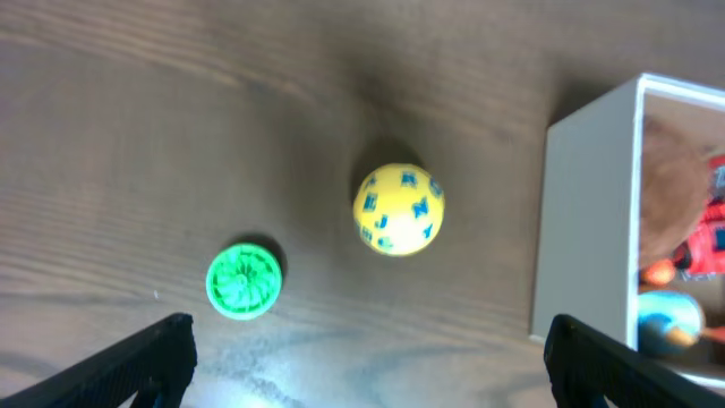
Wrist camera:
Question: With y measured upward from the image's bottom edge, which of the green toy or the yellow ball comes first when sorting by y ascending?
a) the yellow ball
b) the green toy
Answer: b) the green toy

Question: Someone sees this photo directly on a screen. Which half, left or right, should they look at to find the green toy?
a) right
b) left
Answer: b) left

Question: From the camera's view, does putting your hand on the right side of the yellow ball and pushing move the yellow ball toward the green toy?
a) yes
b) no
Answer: a) yes

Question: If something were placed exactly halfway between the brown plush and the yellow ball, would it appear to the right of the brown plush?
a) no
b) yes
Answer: a) no

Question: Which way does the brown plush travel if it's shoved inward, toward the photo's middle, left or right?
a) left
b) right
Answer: a) left

